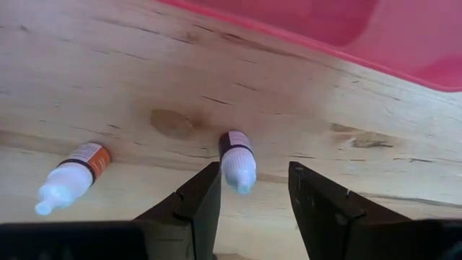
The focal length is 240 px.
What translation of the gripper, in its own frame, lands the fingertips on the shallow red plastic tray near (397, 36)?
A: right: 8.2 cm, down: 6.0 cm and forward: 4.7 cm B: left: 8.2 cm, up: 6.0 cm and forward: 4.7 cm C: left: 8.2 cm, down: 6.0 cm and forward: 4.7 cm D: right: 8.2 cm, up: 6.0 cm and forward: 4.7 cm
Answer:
D
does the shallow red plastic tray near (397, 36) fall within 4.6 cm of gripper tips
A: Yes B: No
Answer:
B
